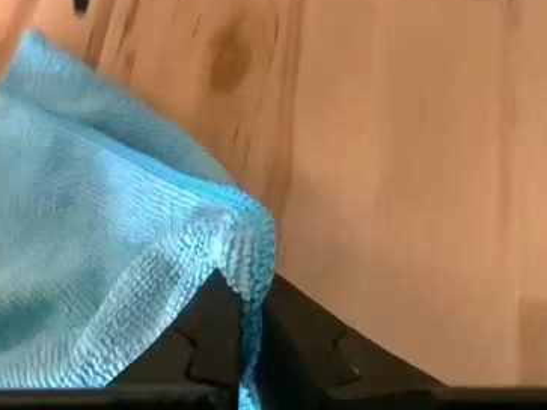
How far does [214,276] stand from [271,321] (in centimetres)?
2.1

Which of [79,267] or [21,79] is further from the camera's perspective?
[21,79]

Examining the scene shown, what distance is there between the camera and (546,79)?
0.203 metres

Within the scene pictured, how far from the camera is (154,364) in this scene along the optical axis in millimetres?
62

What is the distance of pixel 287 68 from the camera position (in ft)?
0.705

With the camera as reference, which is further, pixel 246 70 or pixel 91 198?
pixel 246 70

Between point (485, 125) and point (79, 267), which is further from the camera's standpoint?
point (485, 125)

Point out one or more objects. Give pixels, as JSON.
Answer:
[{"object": "teal towel", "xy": [238, 237]}]

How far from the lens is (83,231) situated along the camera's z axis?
17.9 centimetres

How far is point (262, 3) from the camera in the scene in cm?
22.7

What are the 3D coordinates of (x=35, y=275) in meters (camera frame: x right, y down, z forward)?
(-0.090, 0.026, 0.173)

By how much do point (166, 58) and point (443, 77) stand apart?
0.120 metres

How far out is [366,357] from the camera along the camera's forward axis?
6.8 centimetres

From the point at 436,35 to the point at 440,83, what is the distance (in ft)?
0.076

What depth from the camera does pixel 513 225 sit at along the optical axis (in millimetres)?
186

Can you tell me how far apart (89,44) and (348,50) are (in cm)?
12.3

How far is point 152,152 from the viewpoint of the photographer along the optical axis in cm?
19.0

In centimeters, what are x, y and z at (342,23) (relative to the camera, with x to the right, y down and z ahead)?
(3.0, -8.0, 22.0)
